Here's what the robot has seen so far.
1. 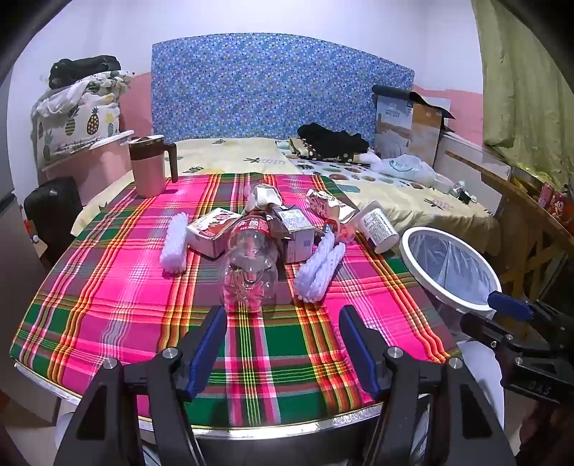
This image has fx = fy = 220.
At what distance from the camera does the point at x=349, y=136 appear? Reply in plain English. The camera's distance to the point at x=349, y=136 comes out to 112.6 centimetres.
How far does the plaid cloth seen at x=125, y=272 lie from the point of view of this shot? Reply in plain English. The depth at the plaid cloth seen at x=125, y=272 is 23.9 centimetres.
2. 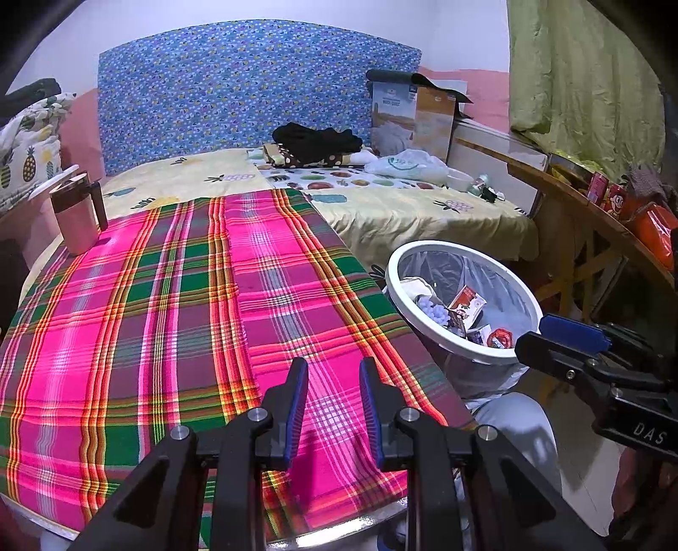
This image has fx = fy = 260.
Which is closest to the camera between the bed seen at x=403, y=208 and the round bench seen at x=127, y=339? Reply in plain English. Measured from the camera, the closer of the bed seen at x=403, y=208 and the round bench seen at x=127, y=339 is the round bench.
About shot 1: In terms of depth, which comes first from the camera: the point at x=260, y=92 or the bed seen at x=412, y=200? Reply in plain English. The point at x=260, y=92 and the bed seen at x=412, y=200 differ in depth, and the closer of them is the bed seen at x=412, y=200.
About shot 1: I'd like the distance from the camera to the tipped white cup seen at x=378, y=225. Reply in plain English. The range from the camera to the tipped white cup seen at x=378, y=225 is 30.3 centimetres.
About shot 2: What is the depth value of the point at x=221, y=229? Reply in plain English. The distance from the camera to the point at x=221, y=229 is 36.9 centimetres.
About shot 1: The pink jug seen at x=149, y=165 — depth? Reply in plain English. The depth at the pink jug seen at x=149, y=165 is 38.0 centimetres.
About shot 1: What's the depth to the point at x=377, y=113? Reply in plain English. From where the picture was taken, the point at x=377, y=113 is about 125.9 centimetres away.
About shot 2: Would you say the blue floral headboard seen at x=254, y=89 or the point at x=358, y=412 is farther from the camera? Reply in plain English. Of the blue floral headboard seen at x=254, y=89 and the point at x=358, y=412, the more remote from the camera is the blue floral headboard seen at x=254, y=89.
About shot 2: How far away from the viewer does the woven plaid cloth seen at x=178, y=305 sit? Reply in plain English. The image puts the woven plaid cloth seen at x=178, y=305 at a depth of 24.1 centimetres.
